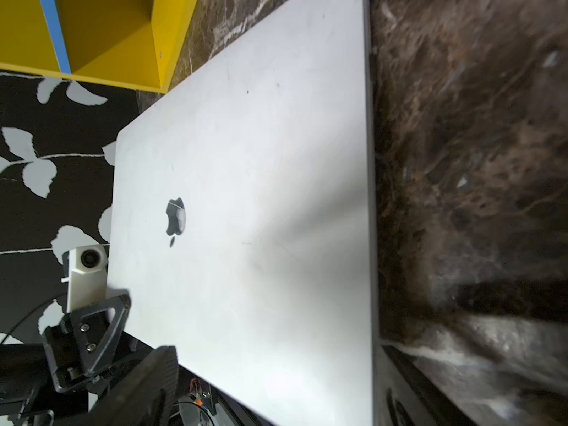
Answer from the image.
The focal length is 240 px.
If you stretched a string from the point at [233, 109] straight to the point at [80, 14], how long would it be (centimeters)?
~38.3 centimeters.
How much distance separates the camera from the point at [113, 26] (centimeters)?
~37.0 centimeters.
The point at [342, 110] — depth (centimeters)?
~11.4 centimeters.
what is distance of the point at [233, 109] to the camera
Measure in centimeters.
~16.2 centimeters.
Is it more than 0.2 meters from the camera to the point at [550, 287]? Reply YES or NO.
NO.
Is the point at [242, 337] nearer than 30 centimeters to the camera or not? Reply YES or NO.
YES.
